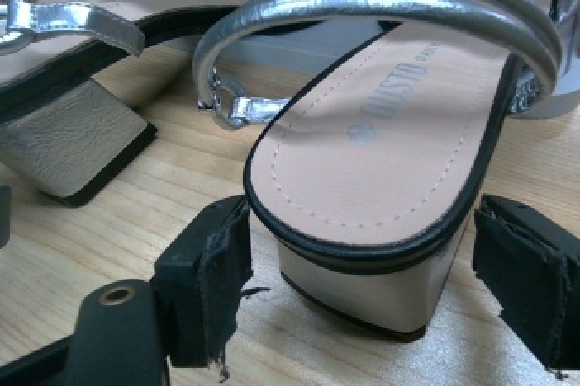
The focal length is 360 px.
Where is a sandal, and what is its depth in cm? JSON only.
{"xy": [369, 159], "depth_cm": 8.4}
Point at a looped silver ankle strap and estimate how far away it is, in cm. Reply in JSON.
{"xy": [508, 22], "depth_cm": 6.7}
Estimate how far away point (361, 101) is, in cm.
9.6
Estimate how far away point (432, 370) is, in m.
0.100
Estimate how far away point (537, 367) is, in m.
0.098
